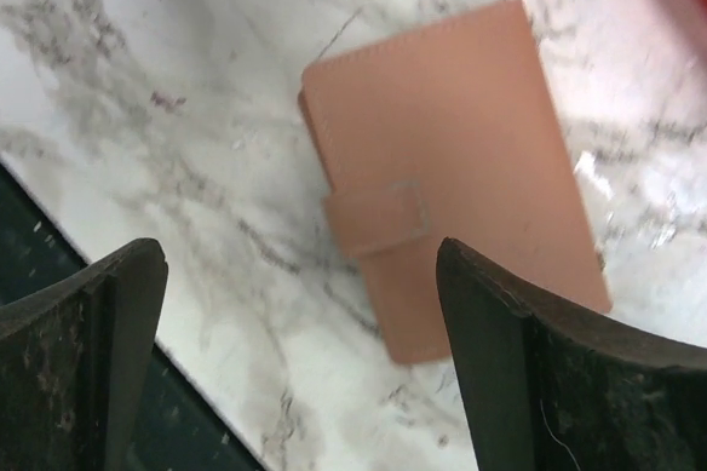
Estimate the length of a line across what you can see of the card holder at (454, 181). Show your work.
Actual size ≈ 7.6 cm
Edge pixels: (329, 223), (566, 152)
Apparent size = √((566 - 329)² + (223 - 152)²) = 247 px
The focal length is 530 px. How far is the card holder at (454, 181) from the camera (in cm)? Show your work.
Distance from the camera = focal length · actual size / apparent size = 530 · 7.6 / 247 = 16.3 cm
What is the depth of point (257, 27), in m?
0.19
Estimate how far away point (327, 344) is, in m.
0.21
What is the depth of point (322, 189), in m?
0.20
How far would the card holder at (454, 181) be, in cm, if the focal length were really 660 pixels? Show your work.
Distance from the camera = focal length · actual size / apparent size = 660 · 7.6 / 247 = 20.3 cm
